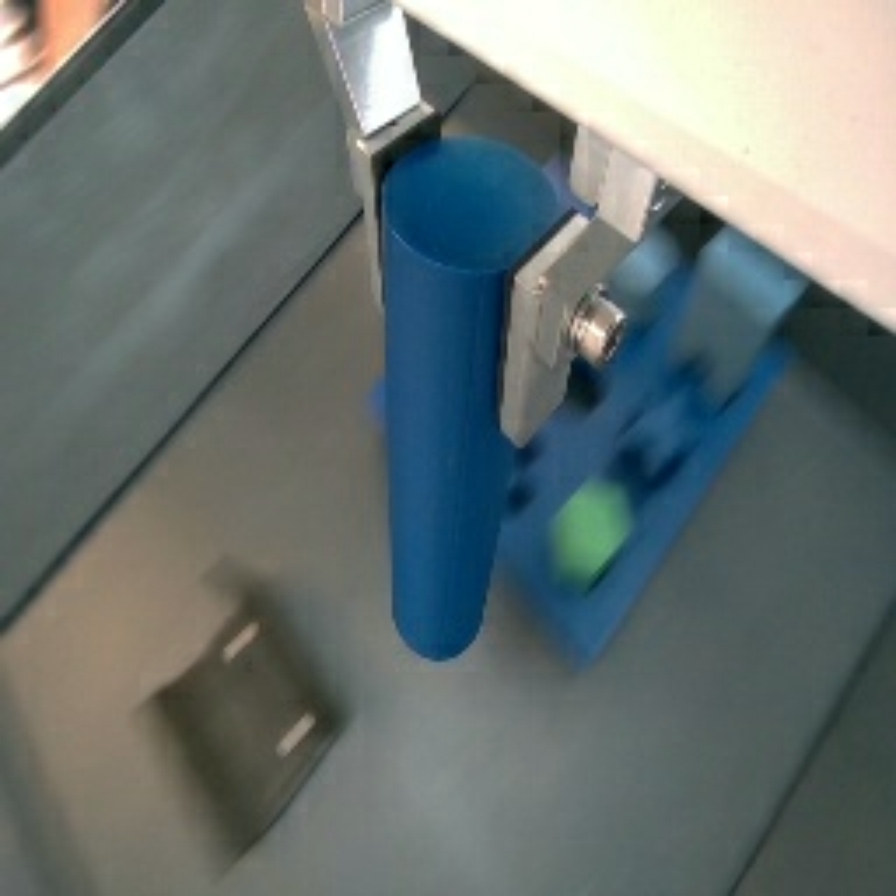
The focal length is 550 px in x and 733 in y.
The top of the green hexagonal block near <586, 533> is 9.9 centimeters above the table.
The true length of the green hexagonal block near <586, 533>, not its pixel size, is 7.0 centimeters.
